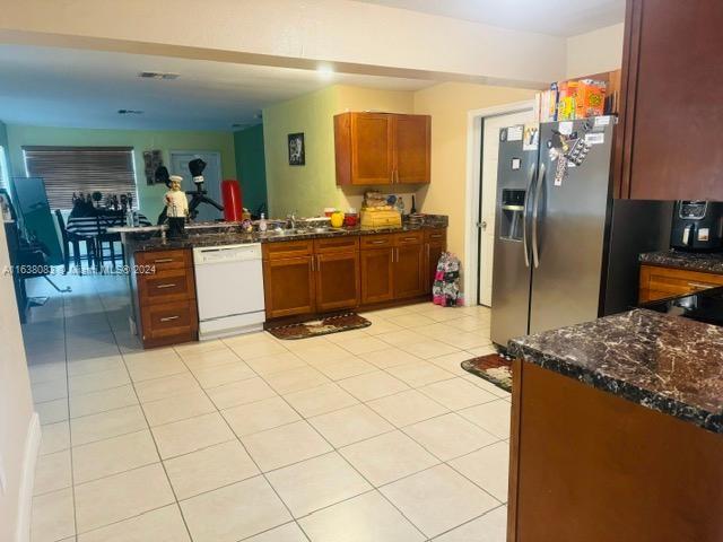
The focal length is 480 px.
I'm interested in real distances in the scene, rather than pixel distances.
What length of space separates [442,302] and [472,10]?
285cm

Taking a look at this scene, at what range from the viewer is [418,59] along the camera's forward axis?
3150 mm

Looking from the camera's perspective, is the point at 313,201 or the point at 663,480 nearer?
the point at 663,480

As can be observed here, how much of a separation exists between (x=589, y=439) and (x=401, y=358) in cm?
255

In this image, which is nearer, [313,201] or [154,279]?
[154,279]

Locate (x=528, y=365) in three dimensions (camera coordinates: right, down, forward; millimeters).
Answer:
(437, 247, 1266)

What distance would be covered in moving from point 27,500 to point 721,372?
2499 mm

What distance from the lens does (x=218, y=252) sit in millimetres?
4066

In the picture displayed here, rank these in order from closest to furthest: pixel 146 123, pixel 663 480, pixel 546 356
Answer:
pixel 663 480 < pixel 546 356 < pixel 146 123

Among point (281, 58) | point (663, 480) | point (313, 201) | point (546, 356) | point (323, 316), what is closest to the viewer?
point (663, 480)

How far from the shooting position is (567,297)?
3.18m

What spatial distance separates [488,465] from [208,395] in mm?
1793

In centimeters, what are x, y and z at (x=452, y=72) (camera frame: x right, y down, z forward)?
(62, -135, 330)

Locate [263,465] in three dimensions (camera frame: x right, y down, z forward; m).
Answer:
(-0.47, 0.94, 2.33)

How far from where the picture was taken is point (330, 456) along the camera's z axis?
2.39m

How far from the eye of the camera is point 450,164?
16.7 feet

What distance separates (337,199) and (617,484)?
4.50 meters

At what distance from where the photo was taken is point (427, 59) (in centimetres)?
318

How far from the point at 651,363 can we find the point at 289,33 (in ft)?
8.16

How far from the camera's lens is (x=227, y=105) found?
6.52 meters

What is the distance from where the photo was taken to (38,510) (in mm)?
2023

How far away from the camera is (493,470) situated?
2.25 m

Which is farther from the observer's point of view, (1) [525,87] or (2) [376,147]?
(2) [376,147]
